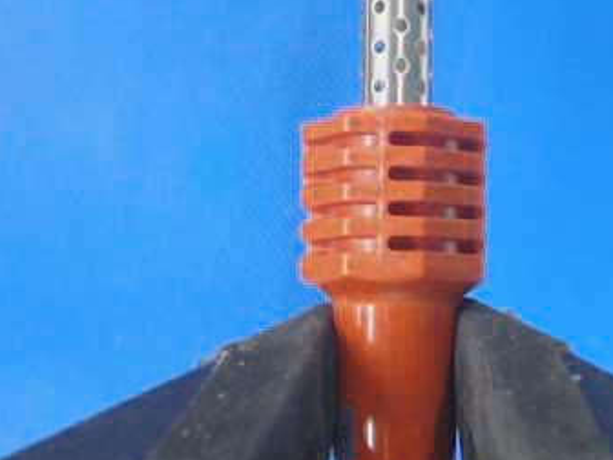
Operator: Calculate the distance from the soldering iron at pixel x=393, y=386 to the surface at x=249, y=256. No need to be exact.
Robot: 8 centimeters.
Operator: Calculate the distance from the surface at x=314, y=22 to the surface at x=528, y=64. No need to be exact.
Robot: 4 centimeters.
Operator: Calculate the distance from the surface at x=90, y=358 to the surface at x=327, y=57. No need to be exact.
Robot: 7 centimeters.
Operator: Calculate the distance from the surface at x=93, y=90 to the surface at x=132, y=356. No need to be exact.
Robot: 5 centimeters.
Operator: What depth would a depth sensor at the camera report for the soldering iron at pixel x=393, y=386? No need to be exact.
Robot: 15 centimeters.
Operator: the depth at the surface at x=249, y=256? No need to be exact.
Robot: 23 centimeters.
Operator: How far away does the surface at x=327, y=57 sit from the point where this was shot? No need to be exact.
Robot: 23 centimeters.
